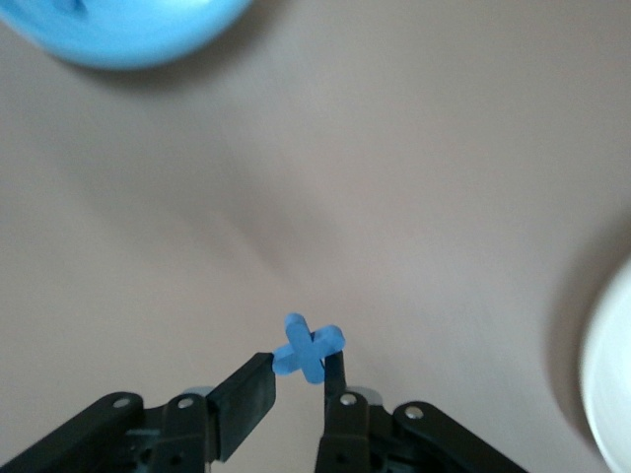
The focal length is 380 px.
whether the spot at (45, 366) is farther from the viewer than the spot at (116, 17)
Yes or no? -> Yes
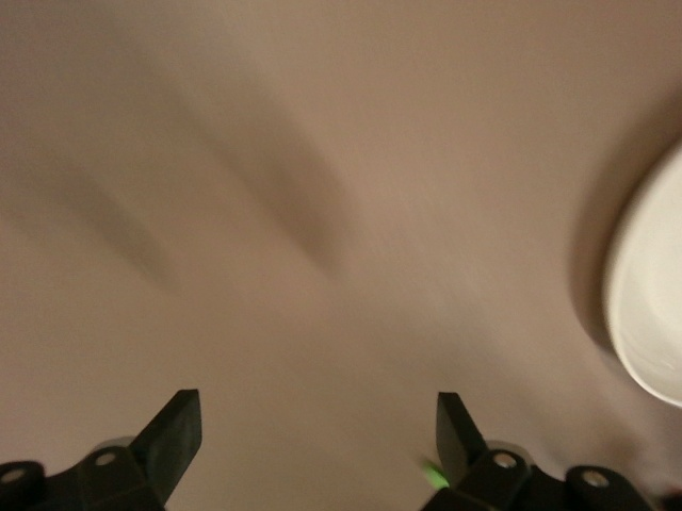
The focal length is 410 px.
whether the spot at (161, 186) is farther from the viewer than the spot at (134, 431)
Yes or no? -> No
